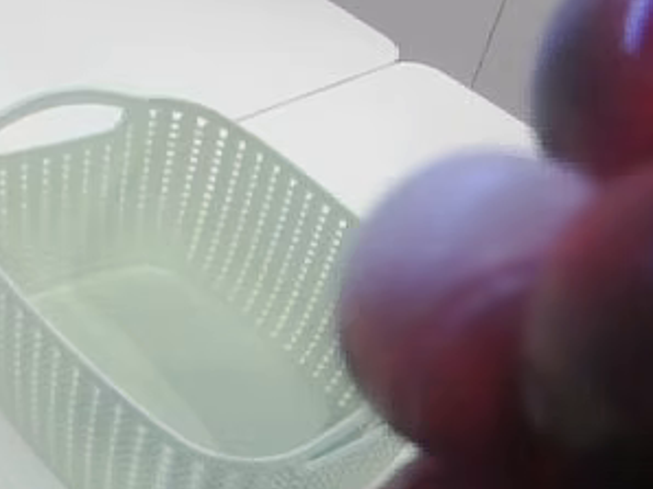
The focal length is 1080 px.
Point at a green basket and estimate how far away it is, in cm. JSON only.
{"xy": [139, 273], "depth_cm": 54.9}
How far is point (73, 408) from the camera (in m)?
0.39
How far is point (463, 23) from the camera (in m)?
1.37
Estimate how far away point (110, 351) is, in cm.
50.4
